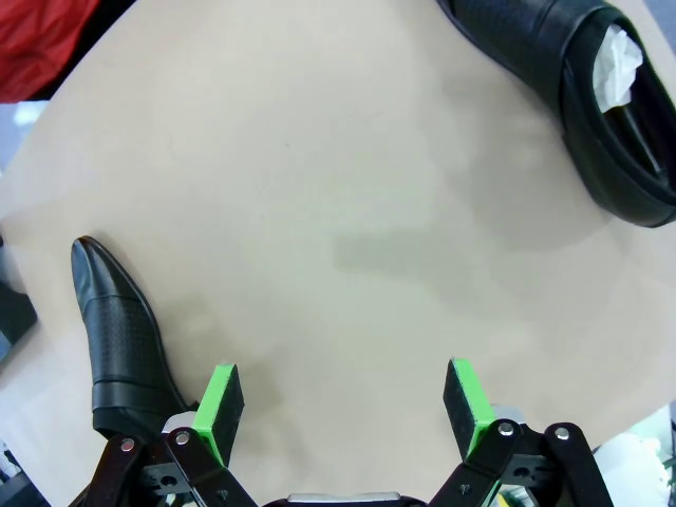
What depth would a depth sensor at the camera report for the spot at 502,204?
roughly 0.254 m
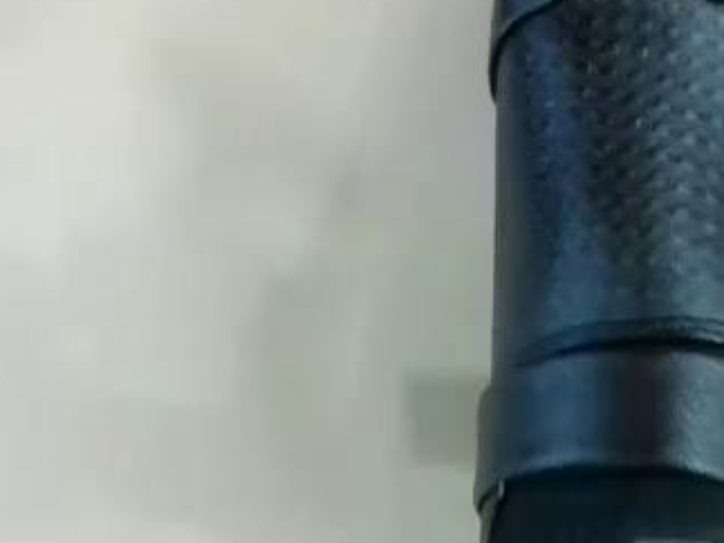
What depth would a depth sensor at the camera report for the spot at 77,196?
roughly 0.266 m
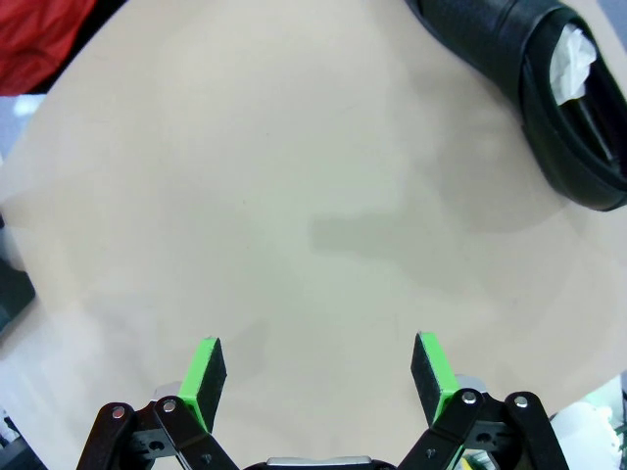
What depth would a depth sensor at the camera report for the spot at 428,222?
roughly 0.267 m
